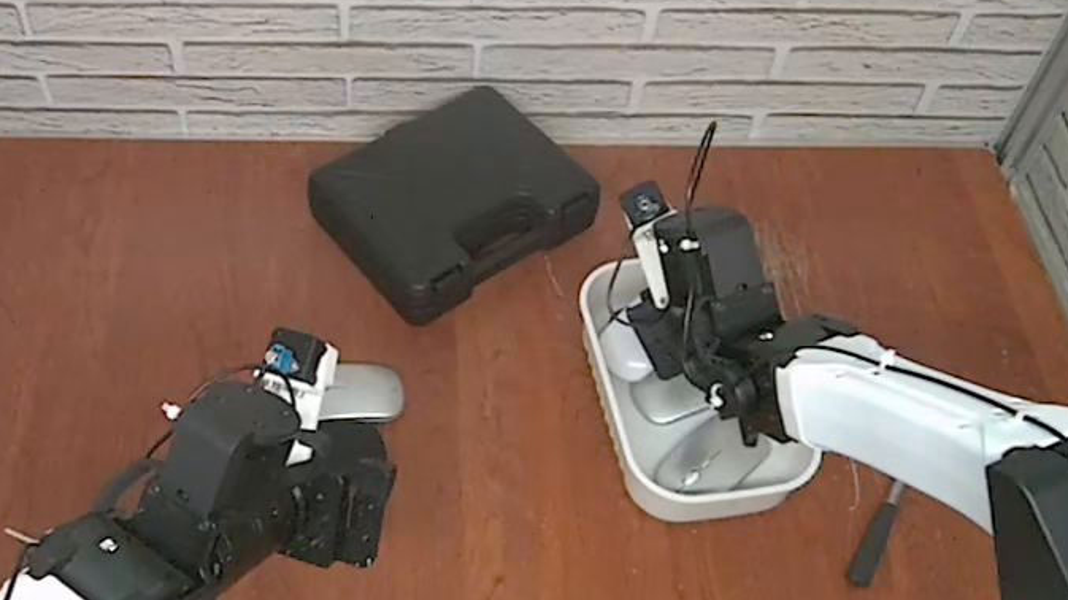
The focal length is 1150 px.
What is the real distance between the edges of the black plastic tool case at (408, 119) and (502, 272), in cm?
19.5
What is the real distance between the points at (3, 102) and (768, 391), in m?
0.879
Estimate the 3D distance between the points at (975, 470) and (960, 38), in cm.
75.1
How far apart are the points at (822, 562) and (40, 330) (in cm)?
72.2
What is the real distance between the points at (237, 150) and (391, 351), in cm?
30.5
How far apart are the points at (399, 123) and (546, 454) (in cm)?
39.7
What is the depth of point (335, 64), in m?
1.190
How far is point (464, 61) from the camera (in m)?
1.188
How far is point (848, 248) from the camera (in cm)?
115.4
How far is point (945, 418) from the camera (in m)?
0.582
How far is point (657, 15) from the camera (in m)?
1.148
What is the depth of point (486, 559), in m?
0.939
